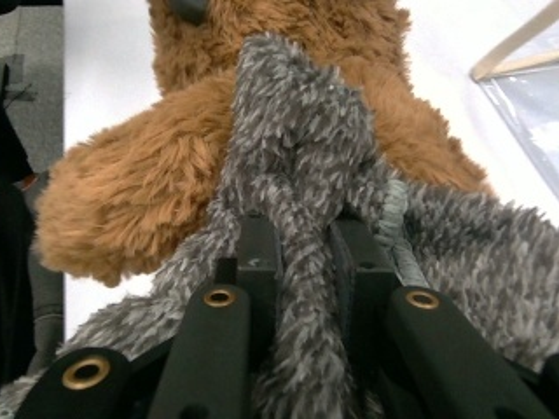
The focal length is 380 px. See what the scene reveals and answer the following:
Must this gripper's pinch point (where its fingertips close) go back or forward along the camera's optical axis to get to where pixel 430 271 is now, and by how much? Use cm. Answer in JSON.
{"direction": "back", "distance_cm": 2.0}

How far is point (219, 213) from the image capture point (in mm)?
96

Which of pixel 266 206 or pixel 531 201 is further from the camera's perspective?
pixel 531 201

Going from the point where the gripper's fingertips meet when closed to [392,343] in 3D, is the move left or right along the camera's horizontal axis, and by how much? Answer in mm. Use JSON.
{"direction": "right", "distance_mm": 17}

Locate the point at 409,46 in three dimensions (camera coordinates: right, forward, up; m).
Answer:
(0.103, 0.305, 0.129)

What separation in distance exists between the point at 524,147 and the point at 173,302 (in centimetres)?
26.4

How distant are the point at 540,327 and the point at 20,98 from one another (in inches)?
57.03

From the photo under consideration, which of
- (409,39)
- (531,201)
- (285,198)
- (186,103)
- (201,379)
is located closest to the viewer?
(201,379)

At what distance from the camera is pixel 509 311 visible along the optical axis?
0.281 ft

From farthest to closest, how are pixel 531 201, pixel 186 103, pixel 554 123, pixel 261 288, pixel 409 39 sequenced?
pixel 409 39, pixel 554 123, pixel 531 201, pixel 186 103, pixel 261 288

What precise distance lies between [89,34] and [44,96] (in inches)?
41.78

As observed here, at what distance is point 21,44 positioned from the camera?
4.218 feet

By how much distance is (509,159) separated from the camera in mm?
254

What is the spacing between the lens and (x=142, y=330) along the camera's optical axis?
0.248ft

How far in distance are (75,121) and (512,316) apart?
284 millimetres

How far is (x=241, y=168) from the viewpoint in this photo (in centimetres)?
9.6

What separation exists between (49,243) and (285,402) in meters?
0.071

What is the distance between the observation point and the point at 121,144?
0.108m

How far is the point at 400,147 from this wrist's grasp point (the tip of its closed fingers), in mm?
46

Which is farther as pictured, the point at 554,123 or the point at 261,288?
the point at 554,123

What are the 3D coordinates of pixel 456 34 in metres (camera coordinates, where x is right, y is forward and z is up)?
(0.142, 0.312, 0.142)

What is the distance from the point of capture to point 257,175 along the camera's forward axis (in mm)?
96

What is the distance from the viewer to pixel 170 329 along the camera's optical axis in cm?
7.6

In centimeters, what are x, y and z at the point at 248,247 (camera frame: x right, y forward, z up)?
(-0.6, 7.9, -0.8)

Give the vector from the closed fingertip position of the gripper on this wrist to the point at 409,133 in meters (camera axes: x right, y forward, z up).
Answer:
(0.040, 0.016, 0.032)

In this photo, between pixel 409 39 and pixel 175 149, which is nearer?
pixel 175 149

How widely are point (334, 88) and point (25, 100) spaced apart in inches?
54.22
